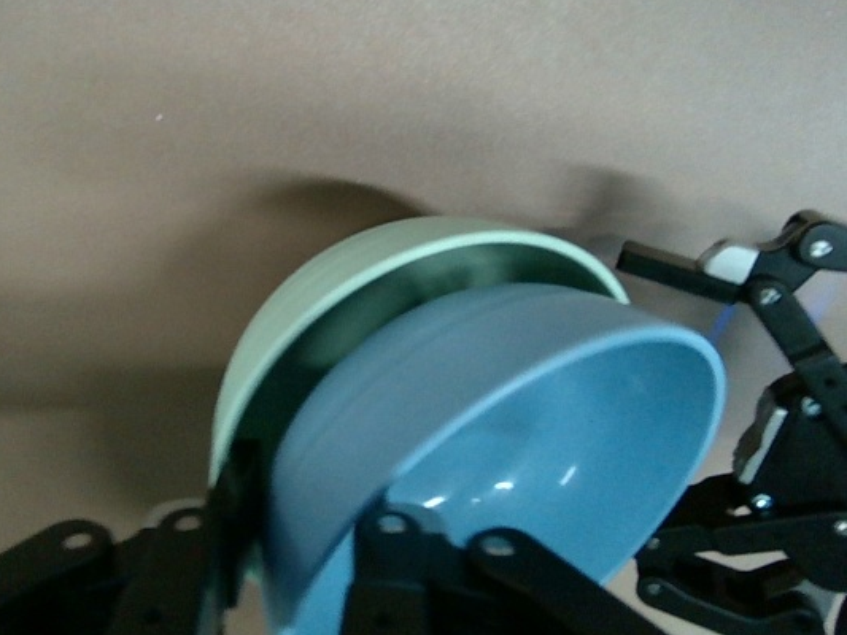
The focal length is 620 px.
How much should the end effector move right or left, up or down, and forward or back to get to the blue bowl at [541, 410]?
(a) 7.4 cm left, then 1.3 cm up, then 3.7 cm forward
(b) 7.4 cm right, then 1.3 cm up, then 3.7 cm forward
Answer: (b) 7.4 cm right, then 1.3 cm up, then 3.7 cm forward
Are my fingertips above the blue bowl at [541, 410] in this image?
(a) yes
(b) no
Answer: (b) no
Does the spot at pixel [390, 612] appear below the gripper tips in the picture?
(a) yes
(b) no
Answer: (a) yes
